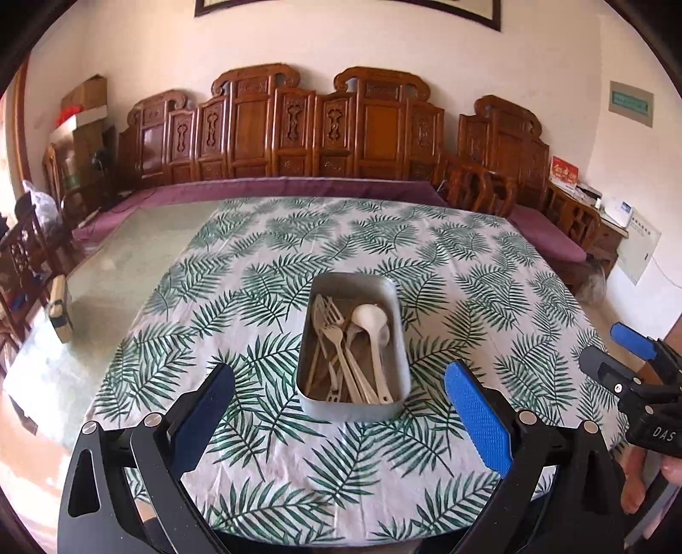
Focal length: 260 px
Compute the depth of the spot at <243, 221> in camera coordinates.

0.630 m

Can you tell how far the spot at <348, 491> is from the camera?

0.210 m

What depth would a depth sensor at the camera report for the spot at <202, 170>?

1.267 m

Is the camera more than 2 m away from the spot at <151, 188>?

No

in the picture how much farther away the spot at <429, 215> is than the spot at <346, 497>

0.513 m

Depth of the spot at <353, 263> from the viewer?

0.510 m

